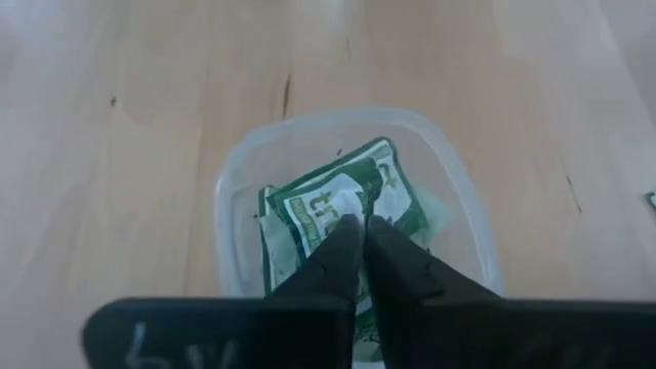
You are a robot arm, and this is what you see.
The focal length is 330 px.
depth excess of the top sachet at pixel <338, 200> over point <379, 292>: 2.7 cm
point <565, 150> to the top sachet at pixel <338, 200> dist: 16.7 cm
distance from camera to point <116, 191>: 14.9 cm
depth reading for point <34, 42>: 16.9 cm
